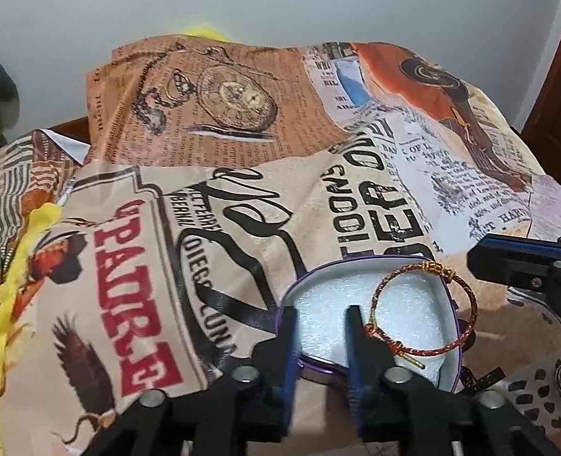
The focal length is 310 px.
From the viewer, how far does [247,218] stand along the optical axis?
0.230m

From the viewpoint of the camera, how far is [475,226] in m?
0.221

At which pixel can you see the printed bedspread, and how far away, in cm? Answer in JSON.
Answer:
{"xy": [221, 227], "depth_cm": 21.8}

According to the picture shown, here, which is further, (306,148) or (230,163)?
(306,148)

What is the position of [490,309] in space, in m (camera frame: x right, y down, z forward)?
(0.136, 0.054, 0.162)

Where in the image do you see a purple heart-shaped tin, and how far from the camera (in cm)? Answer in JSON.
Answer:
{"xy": [295, 285], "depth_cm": 16.2}

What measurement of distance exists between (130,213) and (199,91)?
261 mm

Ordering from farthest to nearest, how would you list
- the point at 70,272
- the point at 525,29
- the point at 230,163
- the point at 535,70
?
the point at 535,70 → the point at 525,29 → the point at 230,163 → the point at 70,272

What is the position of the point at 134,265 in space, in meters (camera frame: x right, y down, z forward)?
(-0.094, 0.023, 0.180)

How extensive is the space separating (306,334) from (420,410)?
0.099 metres

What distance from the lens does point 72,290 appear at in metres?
0.164

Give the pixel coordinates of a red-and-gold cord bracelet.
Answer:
(464, 296)

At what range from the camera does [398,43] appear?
1.205 m

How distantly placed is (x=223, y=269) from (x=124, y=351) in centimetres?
8.0

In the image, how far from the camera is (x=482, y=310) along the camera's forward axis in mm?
166

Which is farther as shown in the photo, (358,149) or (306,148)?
(306,148)

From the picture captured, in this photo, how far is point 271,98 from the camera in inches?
18.56

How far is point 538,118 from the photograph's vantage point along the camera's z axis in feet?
4.691

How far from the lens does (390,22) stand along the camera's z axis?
1121 mm

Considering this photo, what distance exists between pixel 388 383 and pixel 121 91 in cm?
44.7
